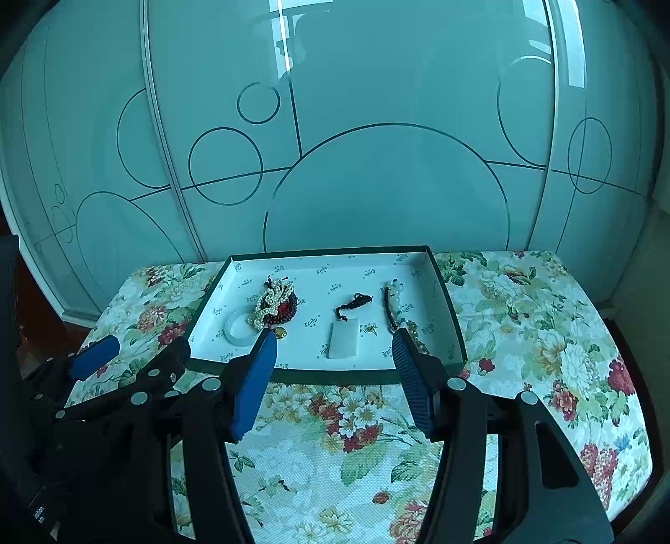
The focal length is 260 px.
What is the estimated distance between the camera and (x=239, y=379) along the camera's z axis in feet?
0.269

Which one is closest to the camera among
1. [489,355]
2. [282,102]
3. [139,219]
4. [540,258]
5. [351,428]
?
[351,428]

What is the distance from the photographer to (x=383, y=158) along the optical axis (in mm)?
384

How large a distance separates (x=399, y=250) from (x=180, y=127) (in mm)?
446

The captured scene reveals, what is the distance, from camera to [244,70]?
0.296 meters

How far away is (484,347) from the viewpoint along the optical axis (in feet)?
0.890

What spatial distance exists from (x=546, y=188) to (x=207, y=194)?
67.4cm

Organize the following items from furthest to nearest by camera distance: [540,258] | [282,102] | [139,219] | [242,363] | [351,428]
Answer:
[139,219], [540,258], [282,102], [351,428], [242,363]

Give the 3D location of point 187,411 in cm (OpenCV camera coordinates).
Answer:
(-4.6, 4.4, 6.1)

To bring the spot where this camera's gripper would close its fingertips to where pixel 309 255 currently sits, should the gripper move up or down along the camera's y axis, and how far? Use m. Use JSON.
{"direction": "up", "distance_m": 0.060}

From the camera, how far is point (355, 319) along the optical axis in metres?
0.328

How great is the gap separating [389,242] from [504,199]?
0.247 metres

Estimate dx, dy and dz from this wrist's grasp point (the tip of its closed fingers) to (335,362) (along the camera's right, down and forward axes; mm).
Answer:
(-2, 70, 155)

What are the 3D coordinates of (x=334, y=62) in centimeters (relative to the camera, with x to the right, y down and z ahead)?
(-0.2, -30.8, 29.2)

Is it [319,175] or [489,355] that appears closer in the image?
[489,355]

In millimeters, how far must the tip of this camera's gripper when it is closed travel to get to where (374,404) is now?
155

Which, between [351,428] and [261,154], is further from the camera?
[261,154]

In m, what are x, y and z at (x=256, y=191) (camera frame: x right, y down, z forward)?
(-0.142, -0.140, 0.433)

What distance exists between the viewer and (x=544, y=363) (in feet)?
0.761

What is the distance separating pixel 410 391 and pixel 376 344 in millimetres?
213

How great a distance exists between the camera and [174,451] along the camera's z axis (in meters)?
0.191

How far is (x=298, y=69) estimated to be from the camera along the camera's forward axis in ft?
0.983

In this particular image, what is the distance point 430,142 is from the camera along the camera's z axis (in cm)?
35.9

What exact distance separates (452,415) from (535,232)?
0.558 metres

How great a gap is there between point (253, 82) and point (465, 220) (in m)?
0.443

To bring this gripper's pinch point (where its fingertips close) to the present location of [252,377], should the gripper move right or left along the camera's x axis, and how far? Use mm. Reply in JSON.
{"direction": "left", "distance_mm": 32}
